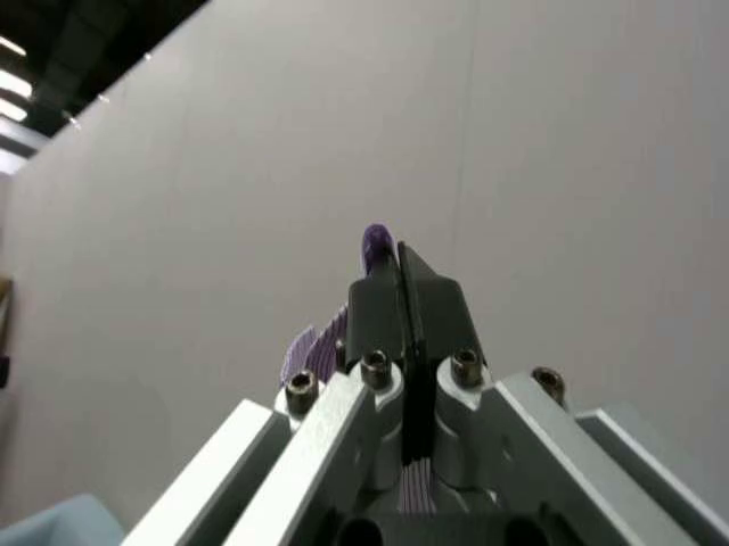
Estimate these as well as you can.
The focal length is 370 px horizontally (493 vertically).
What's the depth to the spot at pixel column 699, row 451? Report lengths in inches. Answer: 15.0in
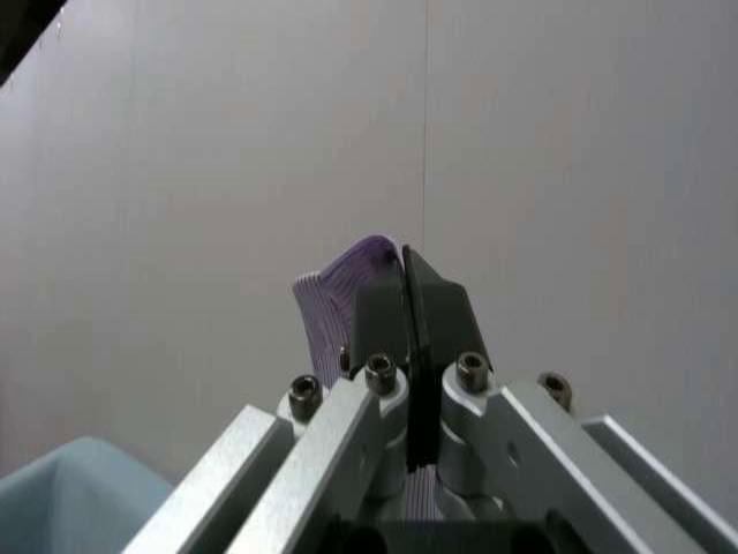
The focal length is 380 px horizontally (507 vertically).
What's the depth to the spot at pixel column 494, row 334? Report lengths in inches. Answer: 20.7in
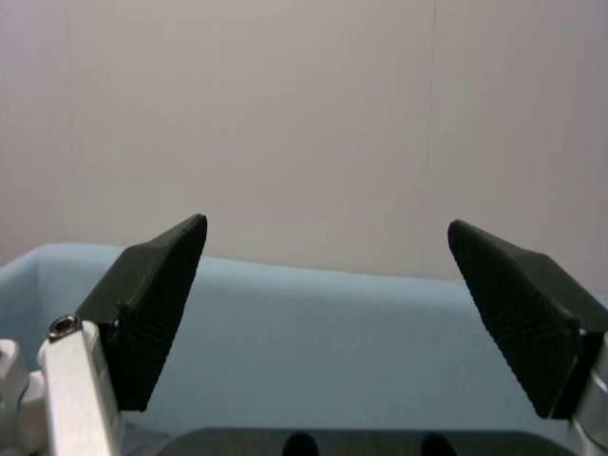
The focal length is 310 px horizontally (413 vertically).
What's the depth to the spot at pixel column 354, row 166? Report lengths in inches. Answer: 33.7in
